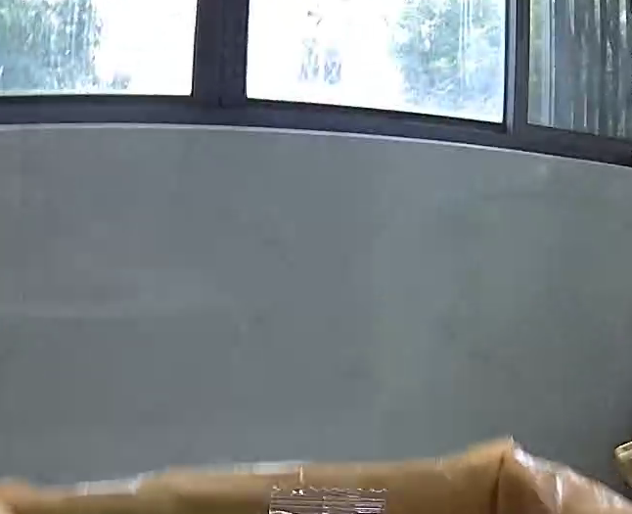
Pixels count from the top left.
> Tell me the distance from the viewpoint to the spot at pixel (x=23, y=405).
around 130.8 cm
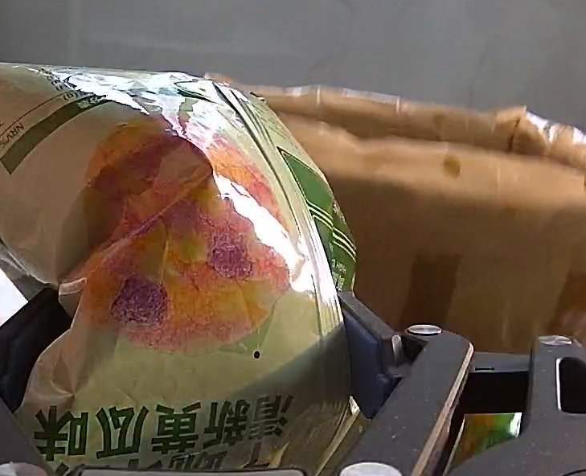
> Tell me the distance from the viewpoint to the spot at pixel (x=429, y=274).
around 33.6 cm
